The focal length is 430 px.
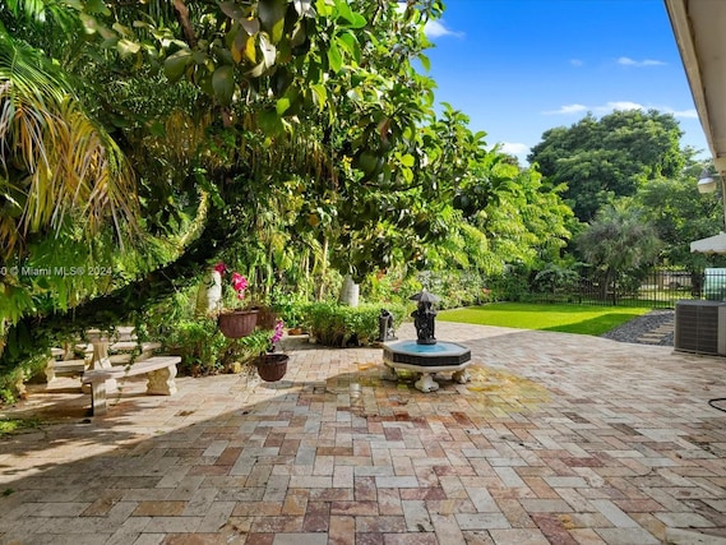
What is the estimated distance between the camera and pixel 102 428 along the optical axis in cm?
450

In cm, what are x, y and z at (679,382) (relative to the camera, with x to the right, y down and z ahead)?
(461, 160, 640)

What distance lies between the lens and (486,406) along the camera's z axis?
5.26 meters

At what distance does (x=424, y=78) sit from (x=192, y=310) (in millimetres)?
6438

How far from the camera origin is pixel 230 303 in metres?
7.62

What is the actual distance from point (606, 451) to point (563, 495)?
112cm

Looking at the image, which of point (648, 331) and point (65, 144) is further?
point (648, 331)

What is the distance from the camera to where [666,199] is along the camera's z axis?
21.7 metres

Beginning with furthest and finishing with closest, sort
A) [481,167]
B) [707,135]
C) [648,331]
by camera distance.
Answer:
1. [648,331]
2. [707,135]
3. [481,167]

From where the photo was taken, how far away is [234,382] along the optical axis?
21.2 ft

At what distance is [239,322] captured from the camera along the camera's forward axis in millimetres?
4942

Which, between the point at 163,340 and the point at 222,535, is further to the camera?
the point at 163,340

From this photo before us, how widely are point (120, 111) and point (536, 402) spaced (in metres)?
5.26

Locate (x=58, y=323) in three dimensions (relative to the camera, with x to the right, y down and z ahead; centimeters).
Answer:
(-253, 42, 357)

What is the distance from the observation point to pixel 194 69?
6.08ft

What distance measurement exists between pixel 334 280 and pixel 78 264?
959 centimetres

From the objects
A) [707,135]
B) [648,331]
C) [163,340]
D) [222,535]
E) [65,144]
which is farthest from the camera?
[648,331]

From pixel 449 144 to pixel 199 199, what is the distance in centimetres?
251

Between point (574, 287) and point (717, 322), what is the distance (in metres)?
13.4

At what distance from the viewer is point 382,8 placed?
120 inches

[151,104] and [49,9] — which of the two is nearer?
[49,9]

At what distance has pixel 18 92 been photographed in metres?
1.43

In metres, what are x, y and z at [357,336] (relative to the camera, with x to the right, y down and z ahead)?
(-0.12, 1.40, 9.58)
